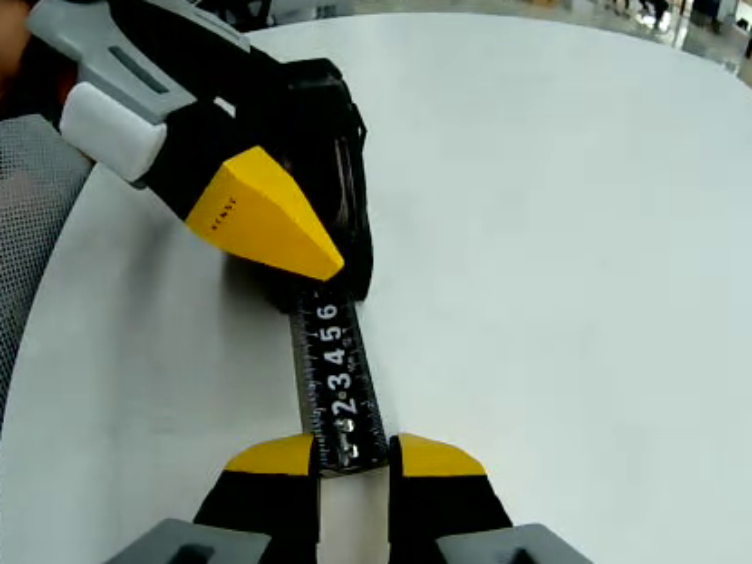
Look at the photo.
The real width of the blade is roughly 24 mm.
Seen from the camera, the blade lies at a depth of 121 mm.
